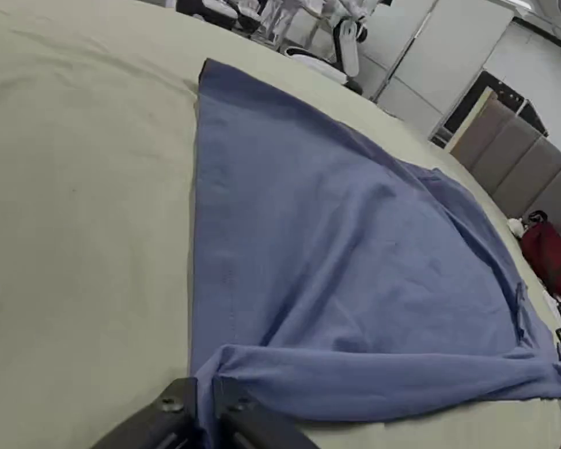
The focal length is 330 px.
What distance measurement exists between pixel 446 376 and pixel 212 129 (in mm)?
263

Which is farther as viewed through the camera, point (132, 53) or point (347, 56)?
point (347, 56)

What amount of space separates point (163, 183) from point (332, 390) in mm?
153

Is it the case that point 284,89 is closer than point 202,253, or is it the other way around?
point 202,253

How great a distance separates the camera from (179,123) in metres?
0.267

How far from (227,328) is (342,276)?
0.302 feet

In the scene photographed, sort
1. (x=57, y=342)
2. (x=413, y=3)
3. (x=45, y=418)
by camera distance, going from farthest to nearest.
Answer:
(x=413, y=3) > (x=57, y=342) > (x=45, y=418)

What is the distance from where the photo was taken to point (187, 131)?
0.860ft

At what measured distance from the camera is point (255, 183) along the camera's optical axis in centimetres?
25.1

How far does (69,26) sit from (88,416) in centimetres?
50.1

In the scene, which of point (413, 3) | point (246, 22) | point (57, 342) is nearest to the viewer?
point (57, 342)

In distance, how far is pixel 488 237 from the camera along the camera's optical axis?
52.0cm

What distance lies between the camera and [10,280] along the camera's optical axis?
98 millimetres

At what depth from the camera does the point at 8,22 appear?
0.279 m

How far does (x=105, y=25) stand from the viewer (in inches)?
16.44

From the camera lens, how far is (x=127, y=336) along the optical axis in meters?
0.114

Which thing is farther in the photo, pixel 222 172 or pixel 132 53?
pixel 132 53

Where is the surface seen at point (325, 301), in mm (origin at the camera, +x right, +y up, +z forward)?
(26, -43, 183)

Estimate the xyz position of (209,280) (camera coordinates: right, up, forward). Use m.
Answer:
(-0.035, -0.028, 0.160)

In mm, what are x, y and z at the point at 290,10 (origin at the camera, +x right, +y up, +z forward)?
(259, 2634, 3558)

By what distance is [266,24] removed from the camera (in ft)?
14.090

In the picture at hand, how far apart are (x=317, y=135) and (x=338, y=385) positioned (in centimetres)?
34.0

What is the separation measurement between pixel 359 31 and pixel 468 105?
281.6 cm
